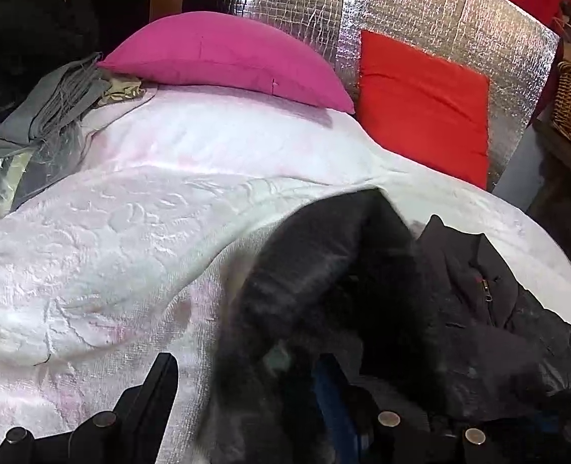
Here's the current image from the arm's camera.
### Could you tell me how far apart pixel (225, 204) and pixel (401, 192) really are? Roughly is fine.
Looks like 30 centimeters.

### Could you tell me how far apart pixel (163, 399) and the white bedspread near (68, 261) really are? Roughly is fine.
Looks like 27 centimeters.

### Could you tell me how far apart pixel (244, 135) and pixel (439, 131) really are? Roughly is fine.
Looks like 53 centimeters.

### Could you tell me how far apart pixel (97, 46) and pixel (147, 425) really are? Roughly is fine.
Looks like 63 centimeters.

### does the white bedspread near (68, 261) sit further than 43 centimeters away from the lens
No.

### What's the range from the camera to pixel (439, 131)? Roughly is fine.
Pixel (439, 131) sits about 70 centimeters away.

